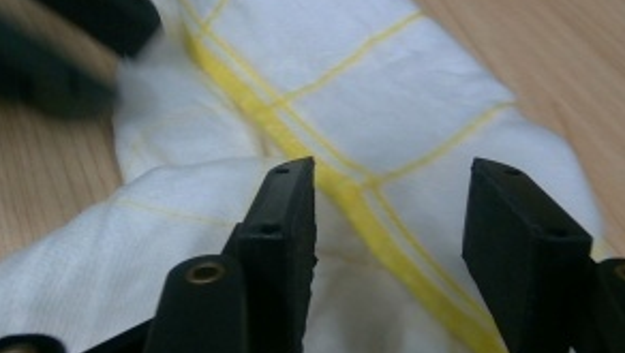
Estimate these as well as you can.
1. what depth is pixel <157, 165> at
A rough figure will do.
140 millimetres
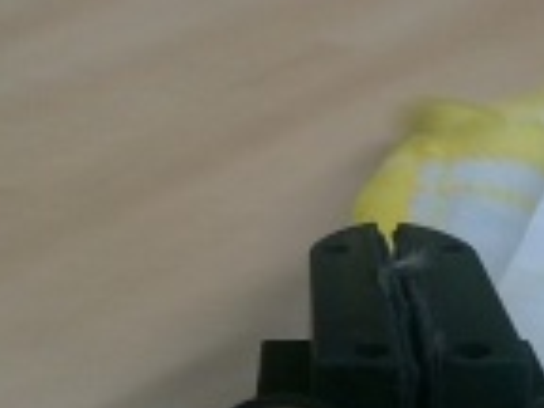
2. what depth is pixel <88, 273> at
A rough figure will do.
181 millimetres
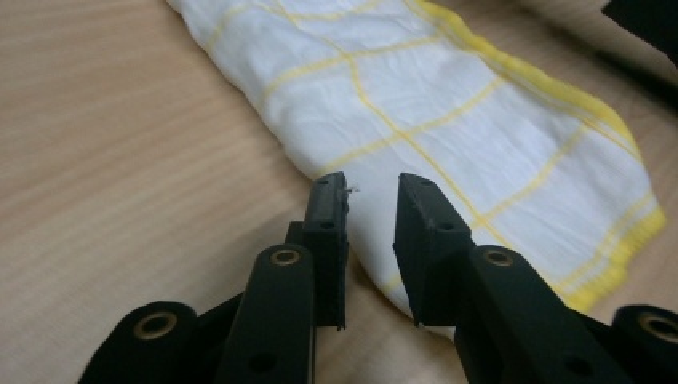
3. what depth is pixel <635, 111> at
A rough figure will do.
210 millimetres
